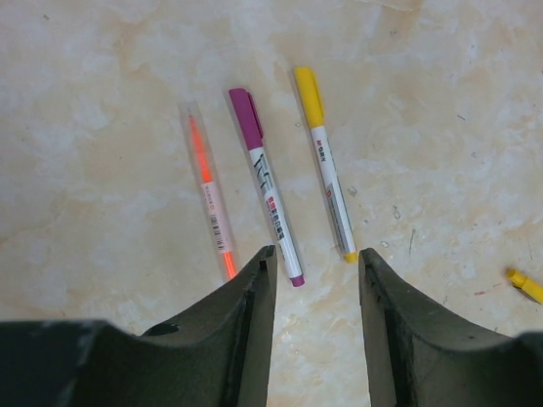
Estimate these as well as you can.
Q1. Suppose the yellow-capped pen seen at (x=305, y=76) stays put and the orange-pink pen seen at (x=216, y=208) is blown away from it. Would the orange-pink pen seen at (x=216, y=208) drift to the right in the photo?
A1. No.

Q2. Viewing this image upside down (turned, not mirrored), which side of the orange-pink pen seen at (x=216, y=208) is the yellow-capped pen seen at (x=305, y=76) on, right or left?
A2. Left.

